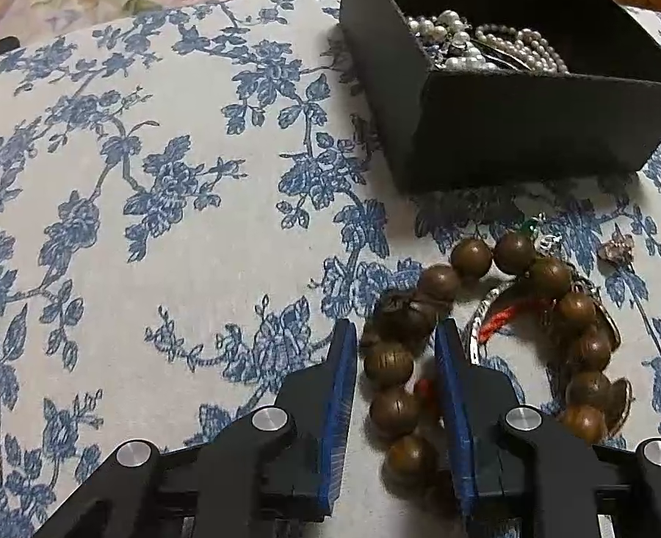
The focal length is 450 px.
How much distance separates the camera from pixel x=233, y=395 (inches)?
4.9
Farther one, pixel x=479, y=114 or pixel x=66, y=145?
pixel x=66, y=145
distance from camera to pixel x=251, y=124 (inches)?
7.0
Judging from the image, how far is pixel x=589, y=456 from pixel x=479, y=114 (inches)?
4.1
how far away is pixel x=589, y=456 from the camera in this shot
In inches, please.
2.6
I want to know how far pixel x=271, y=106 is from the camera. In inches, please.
7.2
